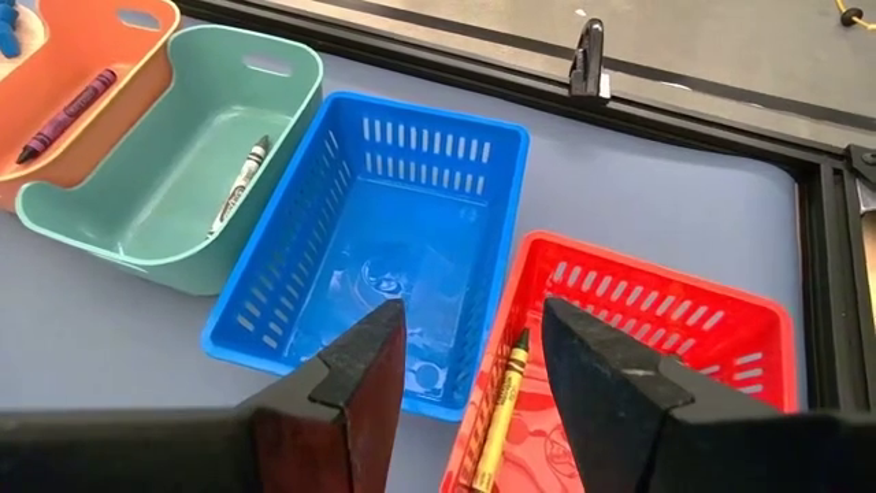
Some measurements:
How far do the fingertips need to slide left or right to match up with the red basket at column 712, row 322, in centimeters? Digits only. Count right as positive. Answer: 11.4
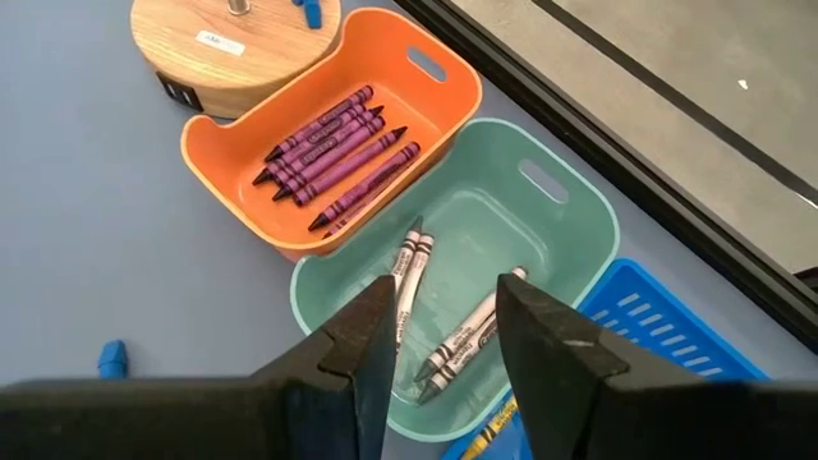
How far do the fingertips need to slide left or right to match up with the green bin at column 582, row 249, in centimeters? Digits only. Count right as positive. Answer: 8.7
